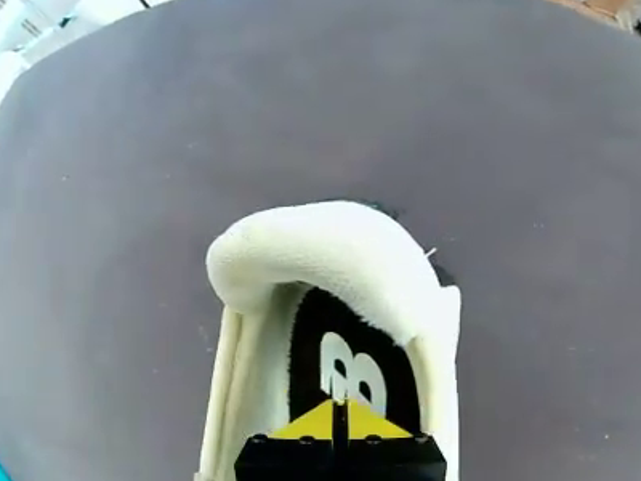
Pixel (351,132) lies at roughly 20.2 centimeters from the camera.
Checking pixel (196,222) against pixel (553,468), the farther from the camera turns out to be pixel (196,222).
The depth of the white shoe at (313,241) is 6.4 centimeters.
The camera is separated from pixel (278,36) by 24.3 centimeters.
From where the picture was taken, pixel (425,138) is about 19.0 centimeters away.
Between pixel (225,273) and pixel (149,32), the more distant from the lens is pixel (149,32).
